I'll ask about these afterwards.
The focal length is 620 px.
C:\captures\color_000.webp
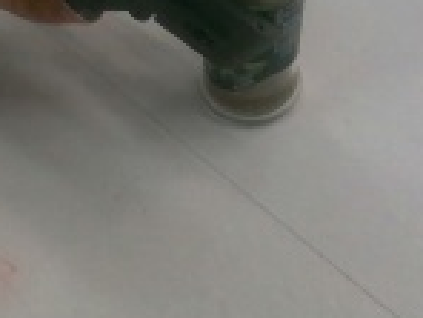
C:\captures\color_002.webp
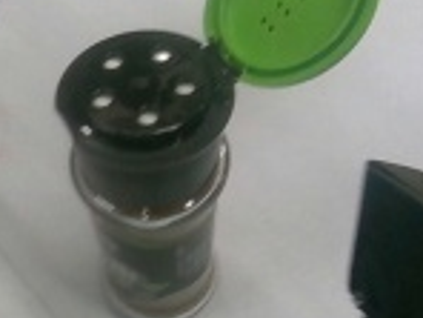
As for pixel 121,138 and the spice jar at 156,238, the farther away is the spice jar at 156,238.
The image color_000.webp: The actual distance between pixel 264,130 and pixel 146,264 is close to 7.7 centimetres.
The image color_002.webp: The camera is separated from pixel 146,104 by 13.7 centimetres.
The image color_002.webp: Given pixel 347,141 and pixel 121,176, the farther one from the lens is pixel 347,141.
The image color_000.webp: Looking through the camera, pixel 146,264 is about 23.0 centimetres away.
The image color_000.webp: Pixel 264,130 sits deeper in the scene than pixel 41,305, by 4.6 centimetres.
